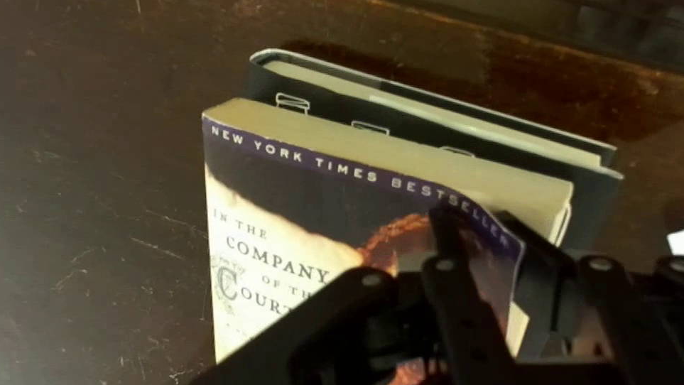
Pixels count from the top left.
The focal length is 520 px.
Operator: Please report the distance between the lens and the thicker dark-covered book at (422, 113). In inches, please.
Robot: 7.5
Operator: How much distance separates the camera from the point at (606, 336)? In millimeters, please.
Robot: 90
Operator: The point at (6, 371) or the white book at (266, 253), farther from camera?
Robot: point at (6, 371)
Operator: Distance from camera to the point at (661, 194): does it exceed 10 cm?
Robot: Yes.
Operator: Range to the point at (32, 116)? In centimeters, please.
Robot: 31.7
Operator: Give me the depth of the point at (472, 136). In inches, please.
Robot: 7.1
